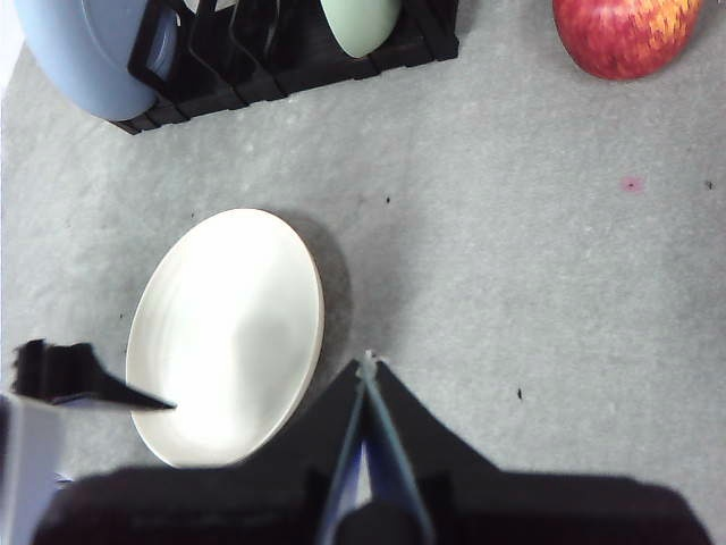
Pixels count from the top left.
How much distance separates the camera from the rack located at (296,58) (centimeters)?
46.5 cm
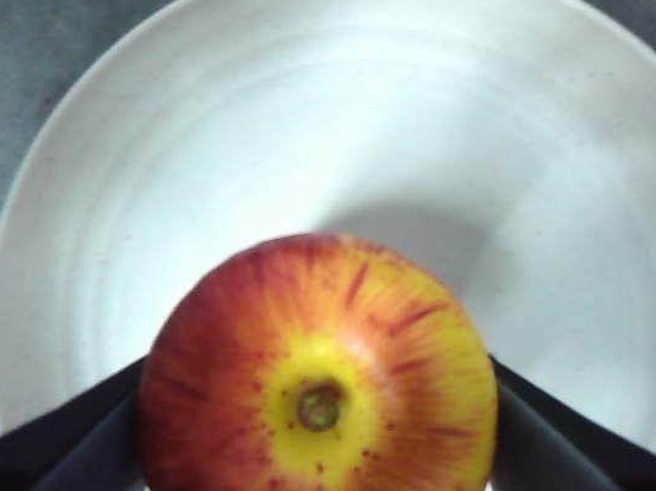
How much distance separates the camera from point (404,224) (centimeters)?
15.5 cm
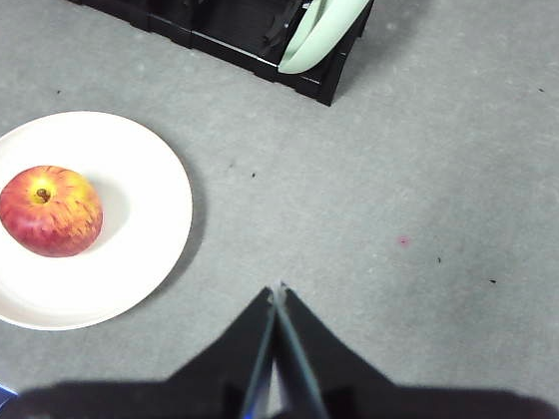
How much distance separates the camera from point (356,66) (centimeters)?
50.8 cm
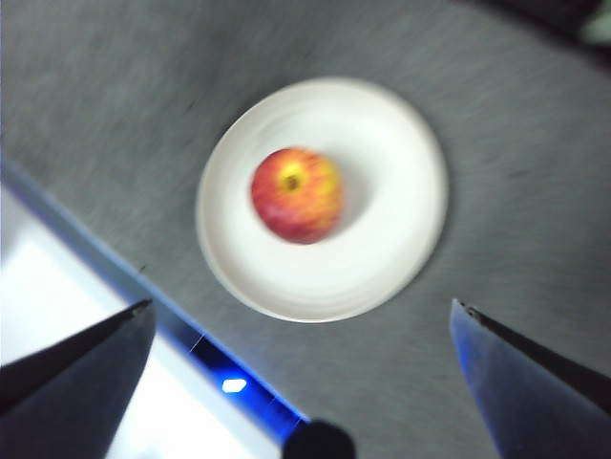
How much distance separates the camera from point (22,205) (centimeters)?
43.0 cm
